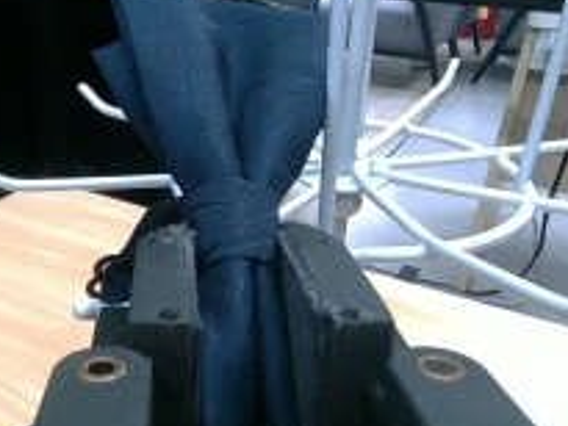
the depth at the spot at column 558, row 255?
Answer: 76.2in.
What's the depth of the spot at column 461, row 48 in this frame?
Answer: 154.6in.
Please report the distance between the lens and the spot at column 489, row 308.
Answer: 18.8in.
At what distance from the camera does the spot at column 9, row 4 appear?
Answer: 50.8in.
